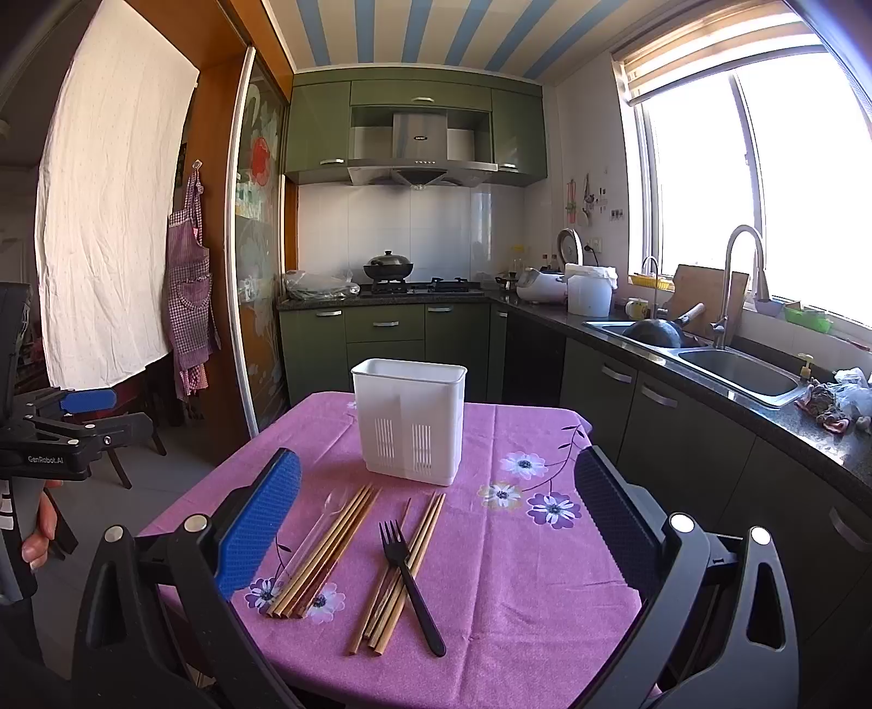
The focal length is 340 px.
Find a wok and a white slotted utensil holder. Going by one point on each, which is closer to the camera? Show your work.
Wok: at (388, 268), depth ~ 201.7 cm
White slotted utensil holder: at (410, 428), depth ~ 42.5 cm
Comparison: 42.5 < 201.7
Answer: white slotted utensil holder
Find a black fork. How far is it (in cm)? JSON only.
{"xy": [409, 584], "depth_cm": 27.4}
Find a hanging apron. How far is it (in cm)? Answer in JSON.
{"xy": [191, 306], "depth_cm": 115.9}
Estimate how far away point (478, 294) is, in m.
2.024
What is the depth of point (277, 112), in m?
1.503
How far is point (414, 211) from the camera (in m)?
2.297
